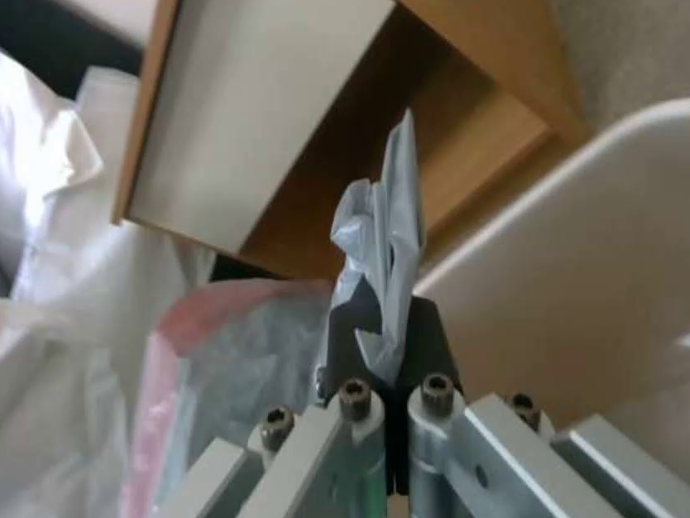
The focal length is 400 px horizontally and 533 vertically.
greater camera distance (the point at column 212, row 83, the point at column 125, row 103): the point at column 125, row 103
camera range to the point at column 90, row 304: 20.0 inches
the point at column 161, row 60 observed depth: 13.1 inches
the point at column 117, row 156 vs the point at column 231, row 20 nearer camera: the point at column 231, row 20
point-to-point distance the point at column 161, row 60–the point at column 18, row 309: 9.9 inches
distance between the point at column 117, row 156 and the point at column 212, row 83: 12.6 inches
